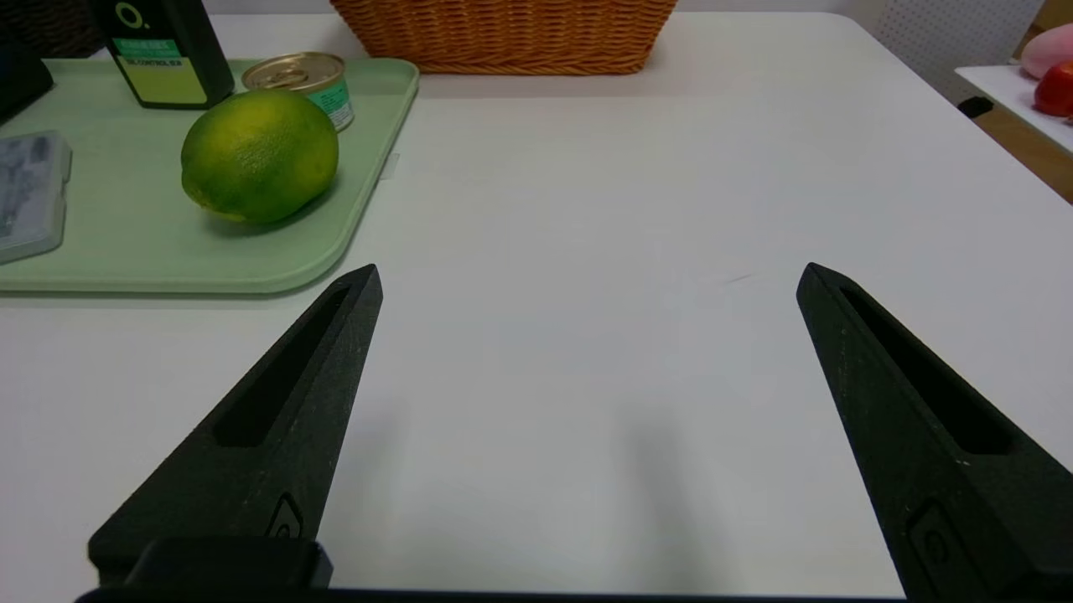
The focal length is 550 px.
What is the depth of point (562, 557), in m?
0.17
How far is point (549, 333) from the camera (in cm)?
24.0
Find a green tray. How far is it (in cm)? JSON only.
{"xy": [147, 244], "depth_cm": 28.5}
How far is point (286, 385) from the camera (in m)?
0.09
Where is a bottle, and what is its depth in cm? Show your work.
Position in the image: (162, 40)
Edges: (119, 66), (211, 27)
Size in pixels = √((211 - 119)² + (66 - 27)²) = 100 px
Real size ≈ 6.8 cm
Distance from the camera = focal length · real size / size in pixels = 550 · 6.8 / 100 = 37.4 cm
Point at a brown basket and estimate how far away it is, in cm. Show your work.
Position in the image: (459, 36)
Edges: (358, 37), (655, 37)
Size in pixels = 655 - 358 = 297 px
Real size ≈ 23.3 cm
Distance from the camera = focal length · real size / size in pixels = 550 · 23.3 / 297 = 43.1 cm
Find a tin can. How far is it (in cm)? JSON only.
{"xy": [303, 72], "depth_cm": 36.0}
